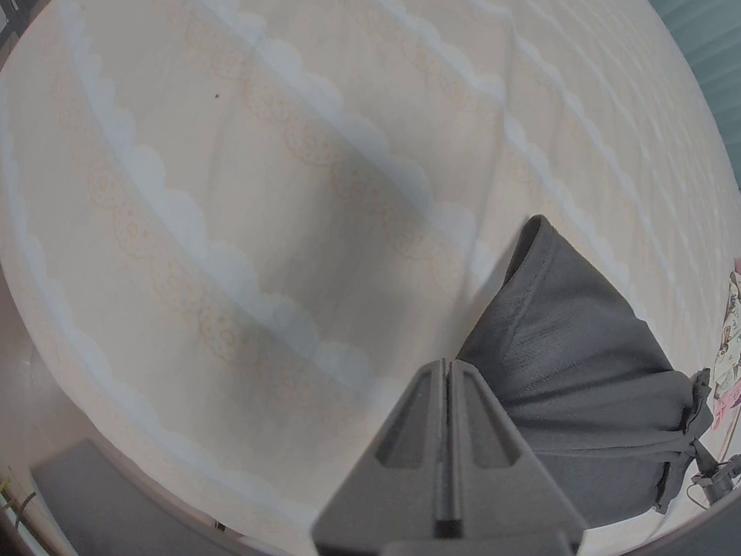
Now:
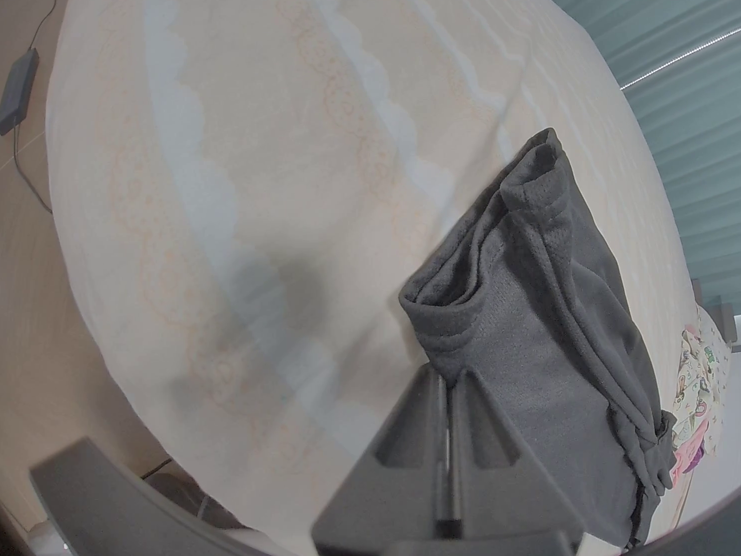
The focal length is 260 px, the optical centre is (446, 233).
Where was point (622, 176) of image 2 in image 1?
[658, 142]
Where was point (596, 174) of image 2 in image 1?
[623, 179]
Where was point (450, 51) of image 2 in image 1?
[379, 164]
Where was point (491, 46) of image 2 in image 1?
[447, 78]
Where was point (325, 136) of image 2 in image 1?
[290, 417]
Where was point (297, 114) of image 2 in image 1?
[258, 411]
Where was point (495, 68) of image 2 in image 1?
[459, 126]
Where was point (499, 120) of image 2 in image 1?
[473, 236]
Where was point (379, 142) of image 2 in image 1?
[335, 394]
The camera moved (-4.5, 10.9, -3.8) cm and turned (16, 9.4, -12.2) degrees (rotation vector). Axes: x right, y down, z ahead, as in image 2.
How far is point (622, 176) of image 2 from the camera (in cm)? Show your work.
Same point in image 1: (658, 142)
Lens distortion: too large to triangulate
Estimated depth ≈ 35.6 cm
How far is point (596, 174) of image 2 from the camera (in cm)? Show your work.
Same point in image 1: (623, 179)
Lens distortion: too large to triangulate
Estimated depth ≈ 26.4 cm
